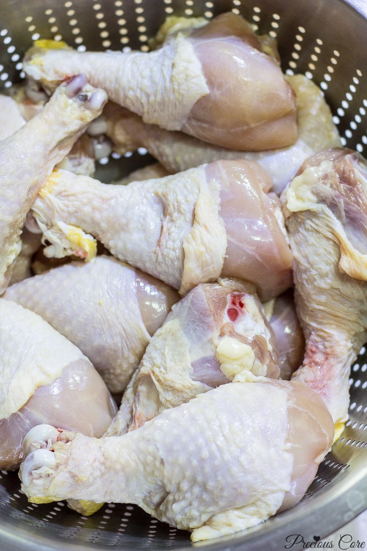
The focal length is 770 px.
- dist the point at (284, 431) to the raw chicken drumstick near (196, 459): 3.8 cm
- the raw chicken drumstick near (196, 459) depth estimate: 31.7 cm
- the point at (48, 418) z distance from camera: 34.7 cm
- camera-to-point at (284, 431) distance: 32.1 cm
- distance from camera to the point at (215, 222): 35.9 cm
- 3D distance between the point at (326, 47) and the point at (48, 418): 22.7 cm
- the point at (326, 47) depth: 39.2 cm
